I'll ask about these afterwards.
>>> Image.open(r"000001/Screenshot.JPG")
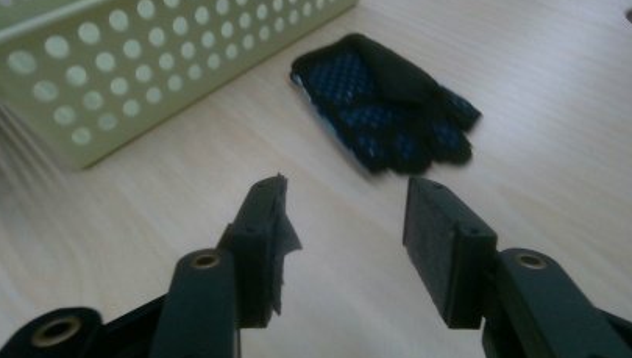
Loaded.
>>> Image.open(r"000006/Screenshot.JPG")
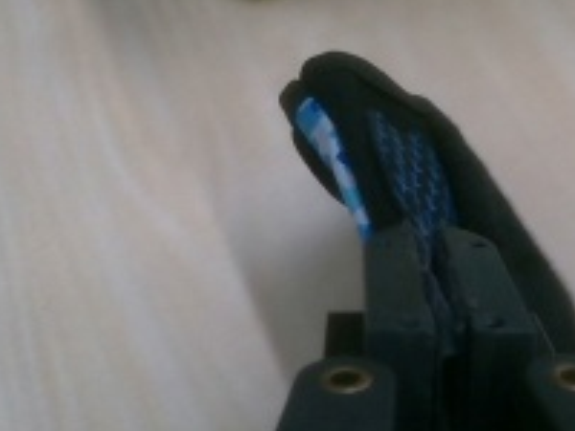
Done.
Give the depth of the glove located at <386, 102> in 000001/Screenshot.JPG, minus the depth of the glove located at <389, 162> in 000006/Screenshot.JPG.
11.2 cm

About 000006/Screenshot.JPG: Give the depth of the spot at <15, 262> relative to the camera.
16.3 cm

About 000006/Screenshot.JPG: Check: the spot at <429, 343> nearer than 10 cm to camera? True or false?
True

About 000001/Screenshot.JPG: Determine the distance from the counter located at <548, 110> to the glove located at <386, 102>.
11.2 cm

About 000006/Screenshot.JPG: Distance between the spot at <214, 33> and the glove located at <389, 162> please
11.5 cm

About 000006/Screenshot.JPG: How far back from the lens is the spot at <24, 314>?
15.7 cm

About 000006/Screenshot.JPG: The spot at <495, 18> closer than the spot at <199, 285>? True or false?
False

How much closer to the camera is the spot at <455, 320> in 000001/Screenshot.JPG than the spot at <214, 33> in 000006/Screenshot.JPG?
12.8 cm

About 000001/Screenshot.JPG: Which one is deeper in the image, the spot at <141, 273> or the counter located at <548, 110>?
The counter located at <548, 110>

